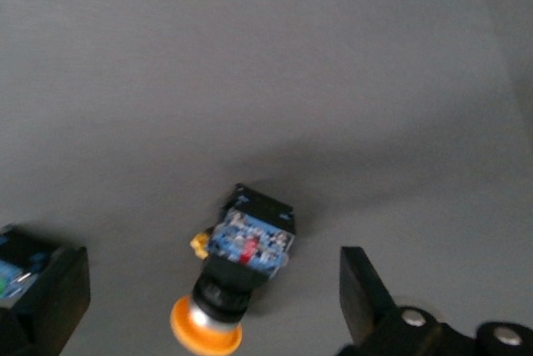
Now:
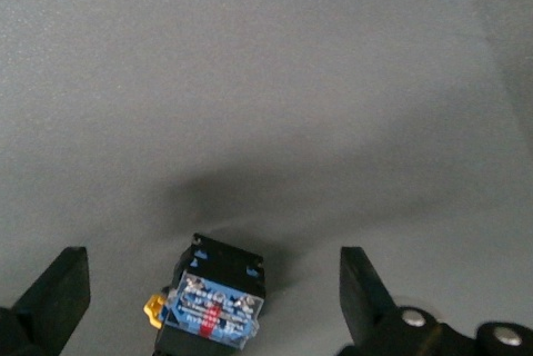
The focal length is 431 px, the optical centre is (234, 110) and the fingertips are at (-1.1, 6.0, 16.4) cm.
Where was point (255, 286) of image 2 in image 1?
[288, 225]
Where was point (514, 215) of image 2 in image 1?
[515, 202]
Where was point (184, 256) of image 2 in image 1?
[229, 199]
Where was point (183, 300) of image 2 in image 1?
[227, 232]
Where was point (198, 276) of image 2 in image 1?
[242, 212]
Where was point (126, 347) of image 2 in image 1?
[172, 277]
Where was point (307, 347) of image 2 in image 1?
[323, 300]
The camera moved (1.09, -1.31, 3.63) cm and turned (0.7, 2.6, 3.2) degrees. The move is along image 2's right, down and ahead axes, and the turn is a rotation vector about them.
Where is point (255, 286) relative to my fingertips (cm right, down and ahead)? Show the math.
In image 1: (288, 225)
Lens distortion: small
Corrected for the turn = (288, 225) rotated by (-0.7, -2.6, -3.2) degrees = (275, 227)
Parallax in y = 227 - 286 = -59 px
Pixels from centre = 227 - 110 = 117 px
Depth = (focal length × move down - pixels from centre × move ahead) / parallax = (431 × (-1.31) - 117 × 3.63) / (-59) = (-564.61 - 424.71) / (-59) = -989.32 / (-59) = 16.8 cm
Right of the camera = (x - centre x) × depth / focal length = (255 - 234) × 16.8 / 431 = 0.8 cm
Down from the camera = (y - centre y) × depth / focal length = (286 - 110) × 16.8 / 431 = 6.9 cm
Offset = (right, down, depth) - fingertips = (0.8, 6.9, 16.8) - (-1.1, 6.0, 16.4) = (1.9, 0.9, 0.4) cm
Would closing now pinch that exact spot? yes
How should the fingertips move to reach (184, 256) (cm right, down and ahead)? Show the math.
In image 1: (229, 199)
Lens distortion: small
Corrected for the turn = (229, 199) rotated by (-0.7, -2.6, -3.2) degrees = (215, 205)
Parallax in y = 205 - 256 = -51 px
Pixels from centre = 205 - 110 = 95 px
Depth = (focal length × move down - pixels from centre × move ahead) / parallax = (431 × (-1.31) - 95 × 3.63) / (-51) = (-564.61 - 344.85) / (-51) = -909.46 / (-51) = 17.8 cm
Right of the camera = (x - centre x) × depth / focal length = (184 - 234) × 17.8 / 431 = -2.1 cm
Down from the camera = (y - centre y) × depth / focal length = (256 - 110) × 17.8 / 431 = 6.0 cm
Offset = (right, down, depth) - fingertips = (-2.1, 6.0, 17.8) - (-1.1, 6.0, 16.4) = (-1.0, 0.0, 1.4) cm
Would closing now pinch that exact spot? maybe
